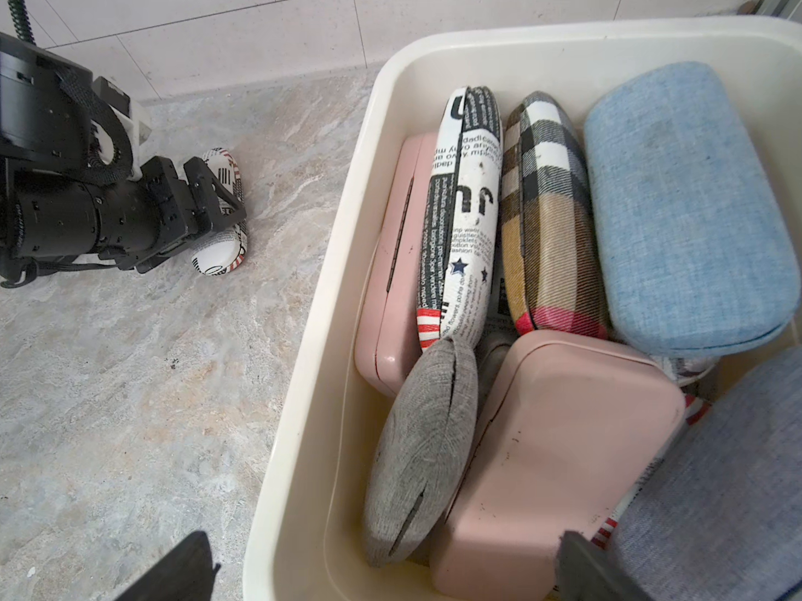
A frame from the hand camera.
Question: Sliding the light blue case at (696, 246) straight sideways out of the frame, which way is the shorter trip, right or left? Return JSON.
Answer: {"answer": "right"}

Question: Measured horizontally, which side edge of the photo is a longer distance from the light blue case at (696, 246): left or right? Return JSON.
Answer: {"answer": "left"}

